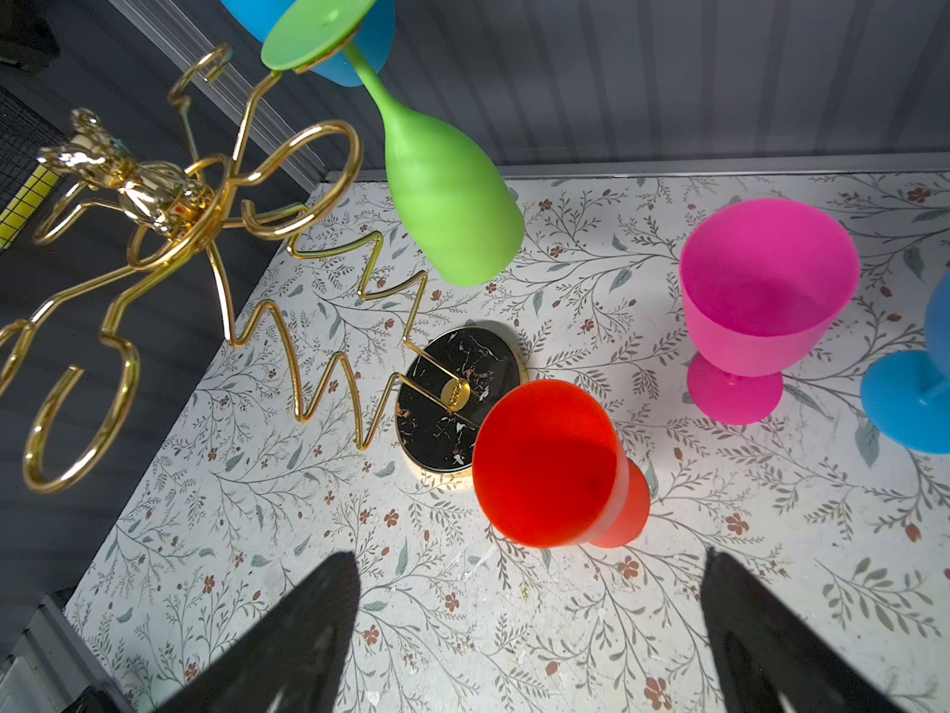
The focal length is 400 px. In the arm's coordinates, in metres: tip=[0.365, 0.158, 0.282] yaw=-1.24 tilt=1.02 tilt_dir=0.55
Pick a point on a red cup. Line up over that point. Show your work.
Red cup: pixel (534, 479)
Spot straight below the gripper: (643, 583)
Error right in the picture: about -0.054 m
Error up in the picture: about 0.059 m
Picture right, in the arm's axes = (cos(yaw), sin(yaw)) = (cos(-1.24), sin(-1.24)) = (0.325, -0.946)
Picture up, in the arm's axes = (-sin(yaw), cos(yaw)) = (0.946, 0.325)
Move = error right * picture right + error up * picture up = -0.054 * (0.325, -0.946) + 0.059 * (0.946, 0.325) = (0.038, 0.070) m
New position = tip + move = (0.365, 0.158) + (0.038, 0.070) = (0.403, 0.228) m
Length of the move = sqrt(0.038^2 + 0.070^2) = 0.080 m
Lined up before the move (within 0.02 m)? 0.080 >= 0.02, so no
